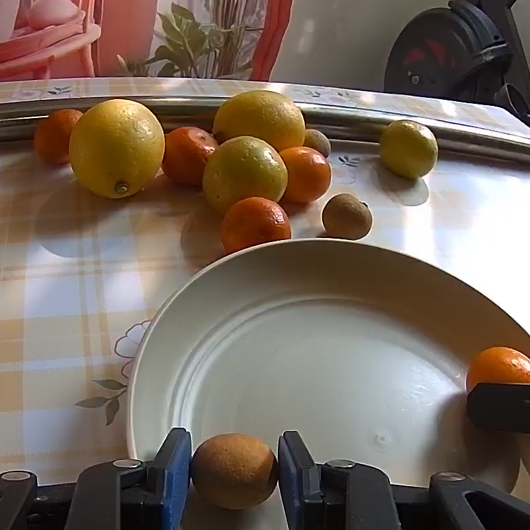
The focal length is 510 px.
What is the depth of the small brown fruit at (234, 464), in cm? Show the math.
Physical size ≈ 2.3 cm
Opposite edges: (234, 433), (234, 510)
Size in pixels = 510 − 433 = 77 px
Depth = focal length × physical size / size in pixels = 510 × 2.3 / 77 = 15.2 cm
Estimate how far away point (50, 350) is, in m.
0.203
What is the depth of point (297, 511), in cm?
10.4
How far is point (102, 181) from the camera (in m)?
0.256
